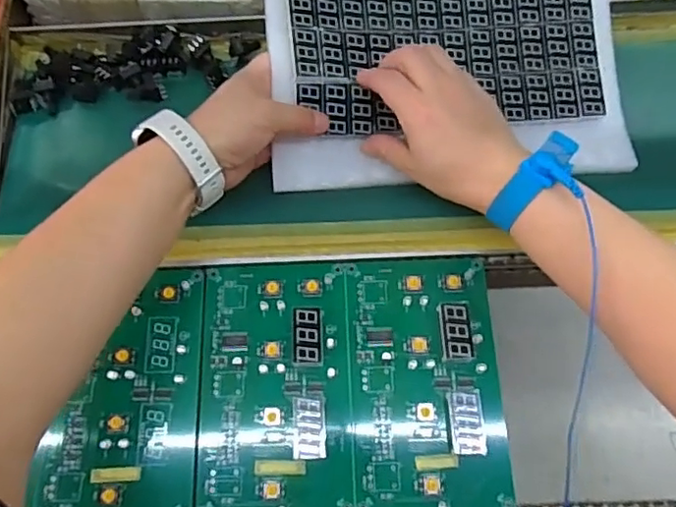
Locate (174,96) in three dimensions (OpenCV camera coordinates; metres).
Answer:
(-0.136, -0.131, 0.475)

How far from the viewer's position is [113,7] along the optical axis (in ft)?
1.701

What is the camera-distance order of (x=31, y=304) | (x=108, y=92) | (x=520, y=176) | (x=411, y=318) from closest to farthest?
(x=31, y=304), (x=520, y=176), (x=411, y=318), (x=108, y=92)

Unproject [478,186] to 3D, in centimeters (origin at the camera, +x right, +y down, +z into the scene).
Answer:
(9.1, -4.4, 37.7)

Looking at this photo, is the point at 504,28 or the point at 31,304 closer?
the point at 31,304

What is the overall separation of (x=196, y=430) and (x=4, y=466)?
138mm

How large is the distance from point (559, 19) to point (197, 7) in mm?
309

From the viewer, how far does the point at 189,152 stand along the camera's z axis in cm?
36.5

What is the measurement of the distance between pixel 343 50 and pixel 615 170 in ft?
0.727

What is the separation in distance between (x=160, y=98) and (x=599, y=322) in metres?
0.364

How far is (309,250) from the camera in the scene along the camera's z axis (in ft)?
1.405

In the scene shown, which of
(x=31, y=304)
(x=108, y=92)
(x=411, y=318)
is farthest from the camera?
(x=108, y=92)

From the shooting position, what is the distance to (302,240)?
427 millimetres

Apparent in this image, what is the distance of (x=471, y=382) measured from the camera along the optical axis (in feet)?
1.316

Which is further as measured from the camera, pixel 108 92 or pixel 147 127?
pixel 108 92

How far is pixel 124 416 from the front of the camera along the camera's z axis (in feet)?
1.296

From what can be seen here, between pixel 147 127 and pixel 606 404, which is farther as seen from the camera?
pixel 606 404

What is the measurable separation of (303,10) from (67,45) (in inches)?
8.18

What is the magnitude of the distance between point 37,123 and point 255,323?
24.5cm

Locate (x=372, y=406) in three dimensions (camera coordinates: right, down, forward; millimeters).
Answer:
(23, 101, 398)

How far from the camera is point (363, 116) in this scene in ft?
1.417

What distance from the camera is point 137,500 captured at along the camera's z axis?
38.0 centimetres

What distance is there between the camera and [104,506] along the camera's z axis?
1.232 ft
